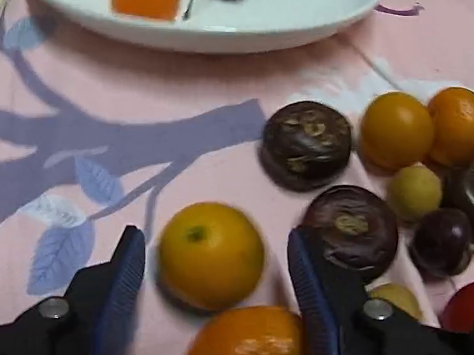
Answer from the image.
> Move the dark purple round fruit seen at (352, 242), not the camera: which way, horizontally, gets it centred in the image?
Left.
> In this photo, which way must the yellow-orange citrus travel vertically to reach the pale yellow small fruit seen at (416, 193): up or down?
Up.
> Toward the pale yellow small fruit seen at (416, 193): must the yellow-orange citrus shift left or right in the frame?
Right.
> Looking at the gripper camera image, is the yellow-orange citrus wider than 2 cm? (yes/no)
Yes.
